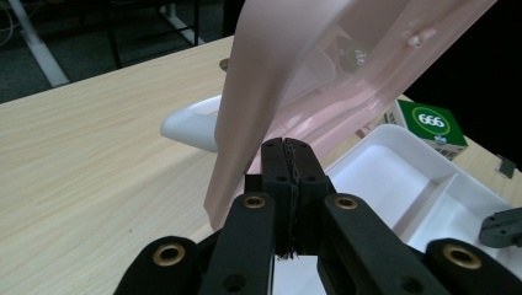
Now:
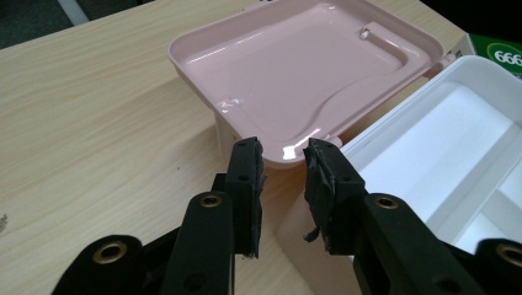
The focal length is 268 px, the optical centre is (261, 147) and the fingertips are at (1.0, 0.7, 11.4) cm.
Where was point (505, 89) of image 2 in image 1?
[419, 152]
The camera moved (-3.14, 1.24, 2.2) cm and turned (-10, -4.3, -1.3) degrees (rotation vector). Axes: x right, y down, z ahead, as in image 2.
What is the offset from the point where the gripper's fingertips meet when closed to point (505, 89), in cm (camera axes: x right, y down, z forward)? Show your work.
Same point in image 1: (419, 152)
Lens distortion: small
With the camera's turn undone = (419, 152) rotated by (10, 4.3, 1.3) degrees = (450, 108)
Shift in x = 450 - 505 = -55 px
Pixels from centre = 450 - 261 = 189 px
Depth = (focal length · move right - pixels from centre · move ahead) / shift = (268 · (-3.14) - 189 · 2.2) / (-55) = (-841.52 - 415.8) / (-55) = -1257.32 / (-55) = 22.9 cm
Right of the camera ≈ 21.1 cm
Down from the camera ≈ -5.1 cm
From the fingertips = (right, down, depth) - fingertips = (21.1, -5.1, 22.9) - (1.0, 0.7, 11.4) = (20.1, -5.8, 11.5) cm
If I closed now, would that point be between the fingertips? no
